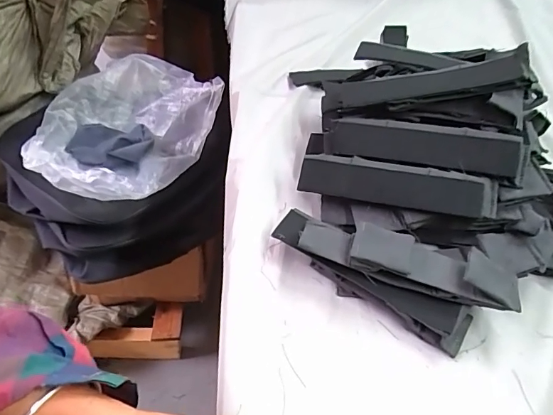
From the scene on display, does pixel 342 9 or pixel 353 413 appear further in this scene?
pixel 342 9

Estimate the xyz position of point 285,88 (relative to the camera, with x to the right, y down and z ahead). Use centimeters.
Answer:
(1.4, -19.2, 68.8)

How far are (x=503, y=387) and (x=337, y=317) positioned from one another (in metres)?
0.147

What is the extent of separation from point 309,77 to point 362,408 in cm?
53.5

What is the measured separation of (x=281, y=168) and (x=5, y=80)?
77.1 centimetres

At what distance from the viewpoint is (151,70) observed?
1034 mm

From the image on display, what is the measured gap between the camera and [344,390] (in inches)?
13.66

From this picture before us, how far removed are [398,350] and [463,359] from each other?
5.7 centimetres

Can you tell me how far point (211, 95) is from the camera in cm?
93.7

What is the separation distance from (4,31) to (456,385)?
111.0cm

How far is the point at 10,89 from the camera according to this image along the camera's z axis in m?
0.967

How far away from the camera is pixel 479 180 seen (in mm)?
428

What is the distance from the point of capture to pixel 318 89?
2.279ft

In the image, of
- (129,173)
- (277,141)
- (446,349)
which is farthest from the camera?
(129,173)

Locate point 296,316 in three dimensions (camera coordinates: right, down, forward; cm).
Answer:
(1.8, 9.9, 38.7)

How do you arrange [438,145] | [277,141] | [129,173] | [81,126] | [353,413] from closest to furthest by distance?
[353,413] < [438,145] < [277,141] < [129,173] < [81,126]

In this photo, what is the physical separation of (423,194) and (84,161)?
0.710 metres

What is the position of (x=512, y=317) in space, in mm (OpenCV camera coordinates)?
(223, 104, 404)

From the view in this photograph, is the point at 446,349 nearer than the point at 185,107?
Yes

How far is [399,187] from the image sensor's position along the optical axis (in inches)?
17.53

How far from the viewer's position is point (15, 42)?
0.974 metres

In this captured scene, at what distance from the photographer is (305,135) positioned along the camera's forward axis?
590 mm
